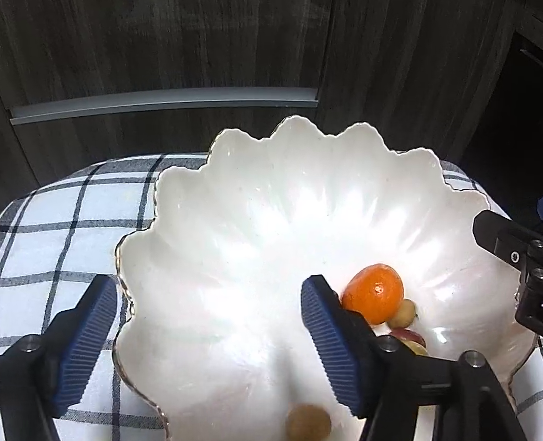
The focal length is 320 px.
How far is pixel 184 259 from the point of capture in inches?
8.19

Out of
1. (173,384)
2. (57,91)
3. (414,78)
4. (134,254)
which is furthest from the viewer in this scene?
(414,78)

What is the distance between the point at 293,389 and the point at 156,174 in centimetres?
22.3

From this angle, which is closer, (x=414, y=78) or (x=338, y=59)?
(x=338, y=59)

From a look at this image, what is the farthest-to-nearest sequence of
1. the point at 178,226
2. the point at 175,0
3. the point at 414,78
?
1. the point at 414,78
2. the point at 175,0
3. the point at 178,226

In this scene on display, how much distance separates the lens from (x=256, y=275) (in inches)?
9.38

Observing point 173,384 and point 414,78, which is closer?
point 173,384

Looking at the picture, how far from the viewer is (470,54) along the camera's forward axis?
0.506 meters

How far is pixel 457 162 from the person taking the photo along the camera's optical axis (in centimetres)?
69.2

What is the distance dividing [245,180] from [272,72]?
0.327 m

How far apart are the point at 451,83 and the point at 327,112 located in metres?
0.290

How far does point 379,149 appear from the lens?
0.872ft

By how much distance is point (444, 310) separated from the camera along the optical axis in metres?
0.228

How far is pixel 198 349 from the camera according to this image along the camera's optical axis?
185mm

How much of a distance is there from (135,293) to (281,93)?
46.0cm

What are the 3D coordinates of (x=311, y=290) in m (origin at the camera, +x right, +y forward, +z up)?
(0.014, 0.110, -0.024)

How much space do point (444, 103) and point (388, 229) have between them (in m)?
0.500

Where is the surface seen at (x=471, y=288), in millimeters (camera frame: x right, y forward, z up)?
(165, 221, -56)

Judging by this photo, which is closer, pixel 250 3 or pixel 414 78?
pixel 250 3

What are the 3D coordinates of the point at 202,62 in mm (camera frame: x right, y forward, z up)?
(-102, 455, 248)

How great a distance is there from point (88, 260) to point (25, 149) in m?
0.466

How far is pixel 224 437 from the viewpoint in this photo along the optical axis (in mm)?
144

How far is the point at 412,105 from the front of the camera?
0.592 m
